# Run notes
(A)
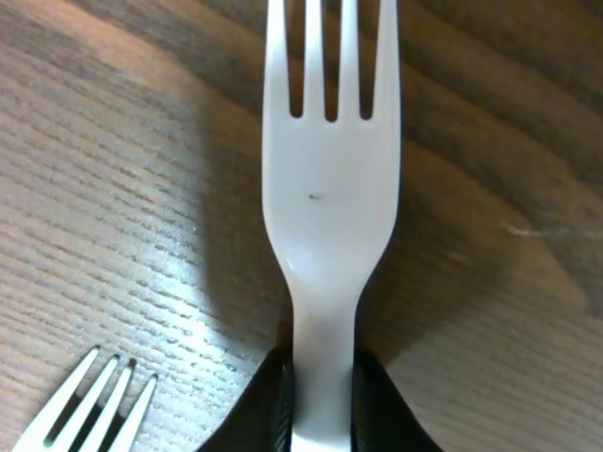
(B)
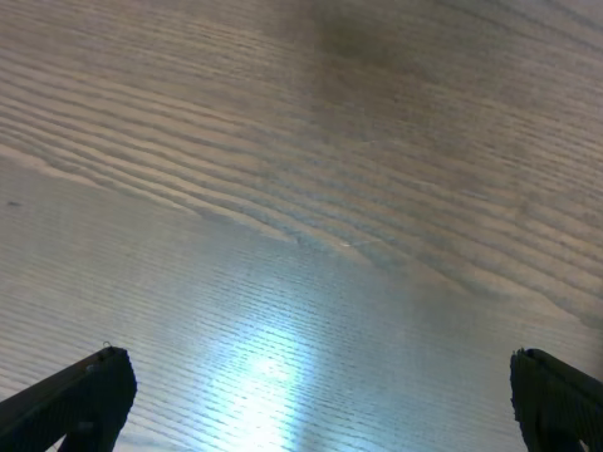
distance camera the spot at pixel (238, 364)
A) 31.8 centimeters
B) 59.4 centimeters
A
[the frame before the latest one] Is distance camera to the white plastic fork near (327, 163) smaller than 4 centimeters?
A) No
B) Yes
A
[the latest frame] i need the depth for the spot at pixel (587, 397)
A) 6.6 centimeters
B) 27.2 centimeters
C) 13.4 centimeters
A
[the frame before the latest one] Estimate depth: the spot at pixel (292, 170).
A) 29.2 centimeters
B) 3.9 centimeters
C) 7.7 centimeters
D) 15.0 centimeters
C
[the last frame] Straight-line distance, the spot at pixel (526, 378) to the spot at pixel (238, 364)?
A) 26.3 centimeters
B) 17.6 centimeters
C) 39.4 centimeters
A
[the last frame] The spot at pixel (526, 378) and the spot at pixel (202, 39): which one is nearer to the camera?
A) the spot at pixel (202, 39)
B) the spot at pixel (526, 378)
B
